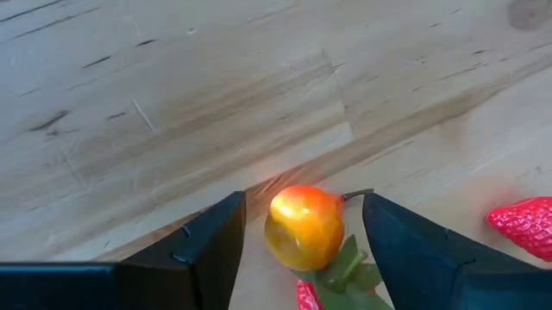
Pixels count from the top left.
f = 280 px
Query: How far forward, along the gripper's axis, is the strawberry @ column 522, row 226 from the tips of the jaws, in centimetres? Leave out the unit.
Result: 2.1
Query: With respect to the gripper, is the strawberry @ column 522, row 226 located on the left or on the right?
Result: right
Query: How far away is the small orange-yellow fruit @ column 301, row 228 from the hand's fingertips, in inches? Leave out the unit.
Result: 0.6
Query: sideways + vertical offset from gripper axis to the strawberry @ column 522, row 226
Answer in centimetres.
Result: right by 11.1 and down by 2.4
